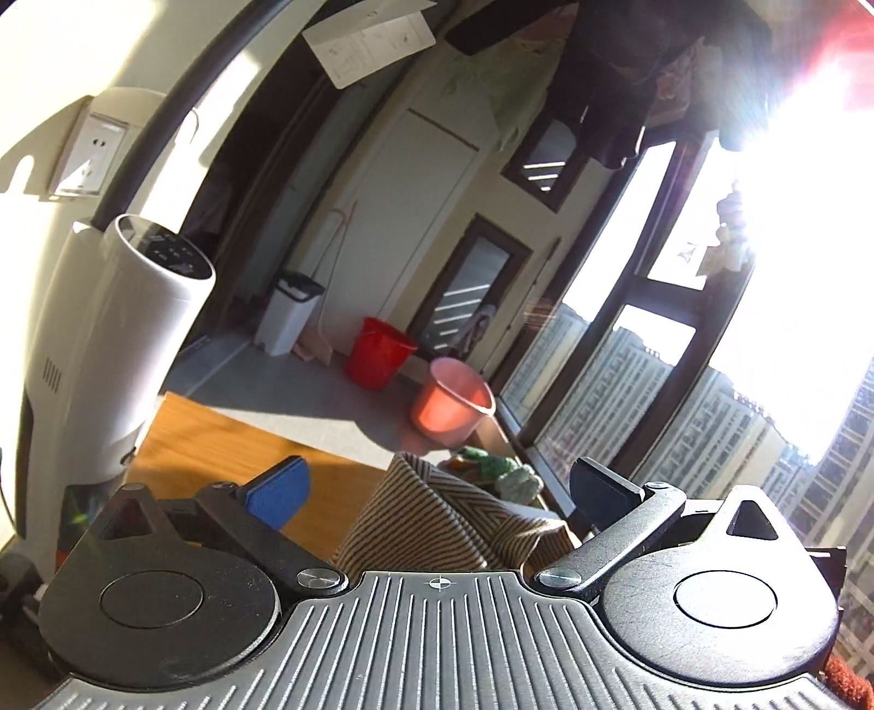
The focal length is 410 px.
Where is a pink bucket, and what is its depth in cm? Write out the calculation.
Pixel: (453, 400)
Opposite edges: (427, 380), (475, 428)
Apparent size = √((475 - 427)² + (428 - 380)²) = 68 px
Physical size ≈ 35.9 cm
Depth = focal length × physical size / apparent size = 410 × 35.9 / 68 = 216.5 cm
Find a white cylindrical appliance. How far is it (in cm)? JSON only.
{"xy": [129, 289], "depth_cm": 22.7}
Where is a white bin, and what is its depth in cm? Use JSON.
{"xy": [295, 294], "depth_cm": 197.2}
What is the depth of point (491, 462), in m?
1.85
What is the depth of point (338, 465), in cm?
42.8
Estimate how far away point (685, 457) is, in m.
1.19
